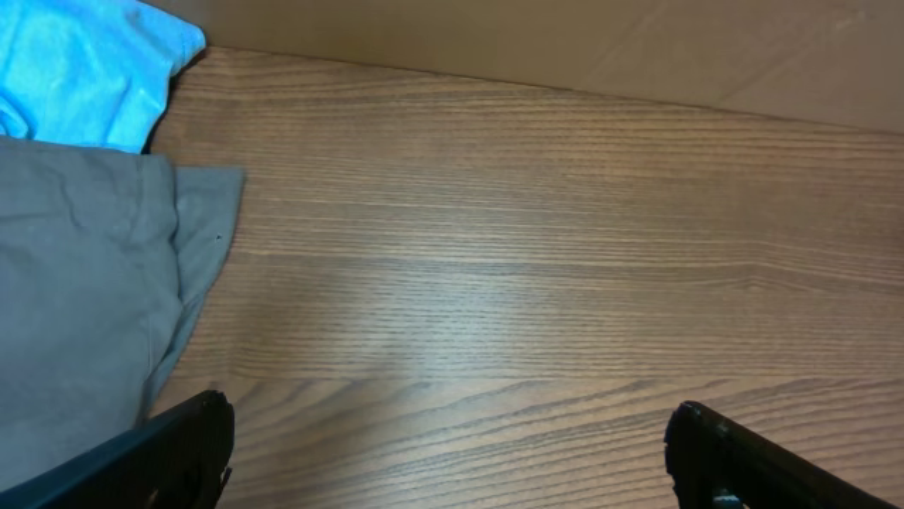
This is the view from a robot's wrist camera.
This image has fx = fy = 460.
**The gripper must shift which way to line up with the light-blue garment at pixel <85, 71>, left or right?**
Left.

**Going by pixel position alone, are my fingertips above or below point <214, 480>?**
Above.

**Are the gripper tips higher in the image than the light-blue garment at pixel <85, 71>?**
No.

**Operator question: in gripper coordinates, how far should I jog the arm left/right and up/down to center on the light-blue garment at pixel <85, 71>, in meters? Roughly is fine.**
Left 0.25 m, up 0.05 m.

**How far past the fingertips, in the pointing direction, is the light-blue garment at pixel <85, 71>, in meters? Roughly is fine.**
0.26 m.

